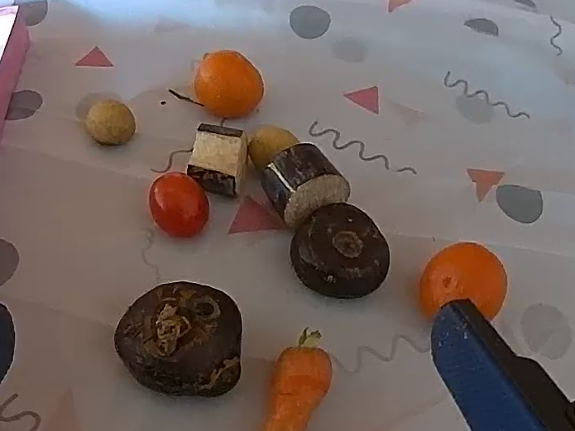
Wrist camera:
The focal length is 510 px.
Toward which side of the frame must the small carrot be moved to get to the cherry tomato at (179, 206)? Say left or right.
left
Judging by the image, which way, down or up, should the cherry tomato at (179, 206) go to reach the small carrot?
down
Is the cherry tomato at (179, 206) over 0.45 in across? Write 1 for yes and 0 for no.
1
